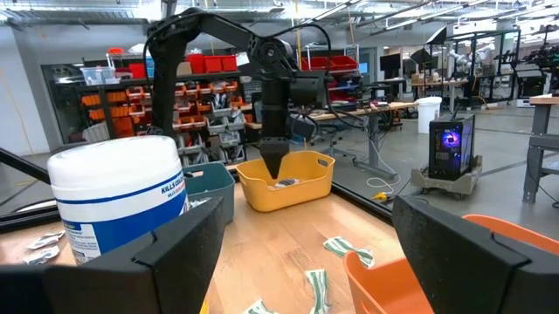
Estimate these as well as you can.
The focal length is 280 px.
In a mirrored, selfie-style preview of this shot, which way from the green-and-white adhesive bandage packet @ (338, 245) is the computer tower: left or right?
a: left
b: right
a
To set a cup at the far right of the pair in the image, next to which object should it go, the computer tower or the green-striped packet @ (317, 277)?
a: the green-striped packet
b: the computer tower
b
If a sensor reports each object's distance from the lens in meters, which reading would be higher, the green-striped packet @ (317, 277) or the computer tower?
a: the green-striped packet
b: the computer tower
b
